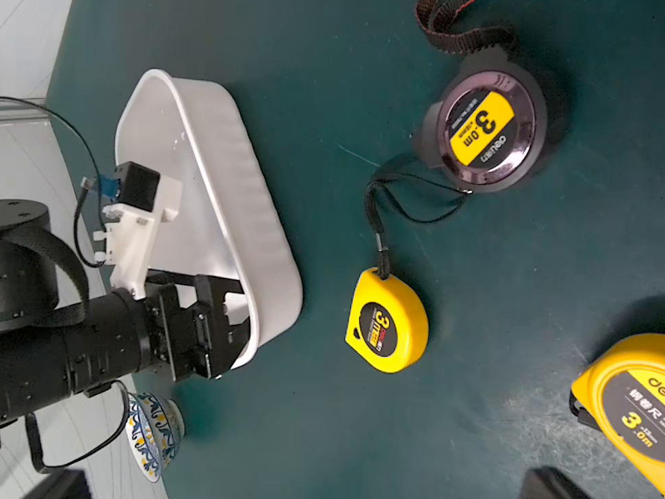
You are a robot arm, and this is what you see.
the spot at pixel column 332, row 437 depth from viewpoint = 40.8 cm
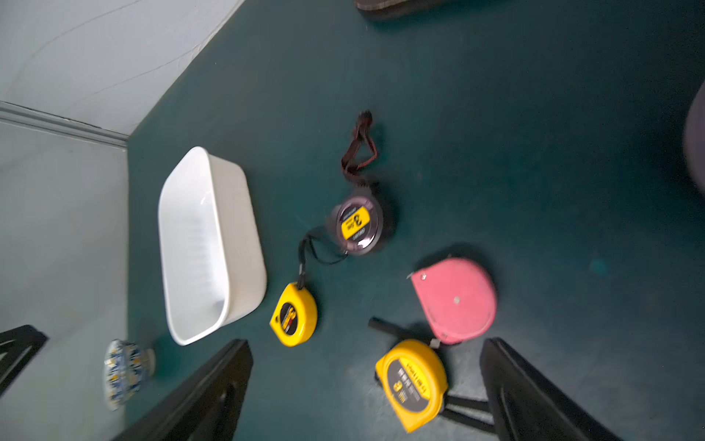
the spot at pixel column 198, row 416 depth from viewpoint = 6.8 cm
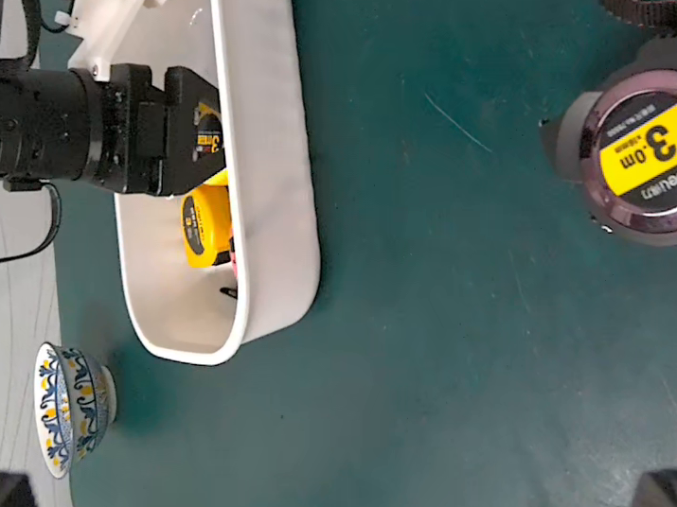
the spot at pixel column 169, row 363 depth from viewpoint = 55.1 cm
